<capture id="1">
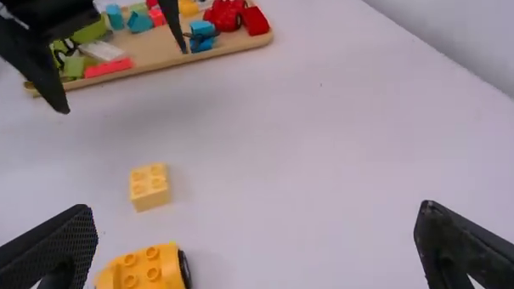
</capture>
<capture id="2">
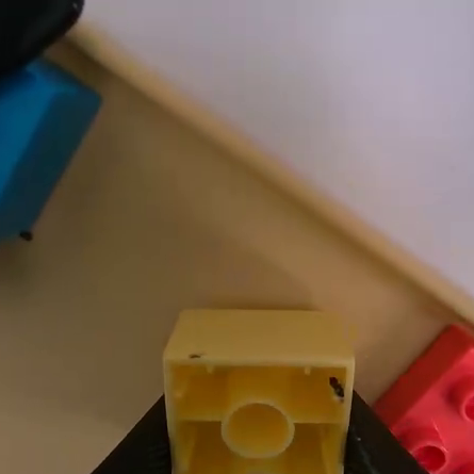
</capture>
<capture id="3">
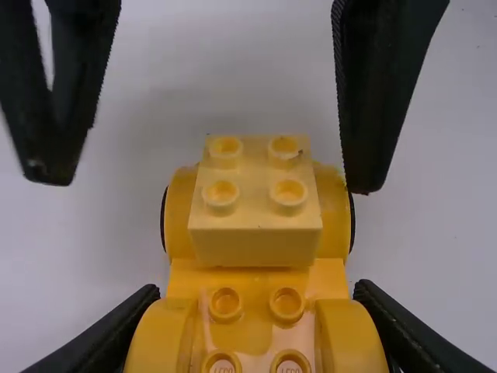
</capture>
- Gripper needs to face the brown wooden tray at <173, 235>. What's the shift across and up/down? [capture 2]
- left by 0.7in / up by 1.5in
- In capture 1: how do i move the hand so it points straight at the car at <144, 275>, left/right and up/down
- left by 3.0in / down by 5.5in
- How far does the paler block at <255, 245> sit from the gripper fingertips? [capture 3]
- 1.0in
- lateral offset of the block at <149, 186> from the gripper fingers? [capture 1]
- left by 3.6in
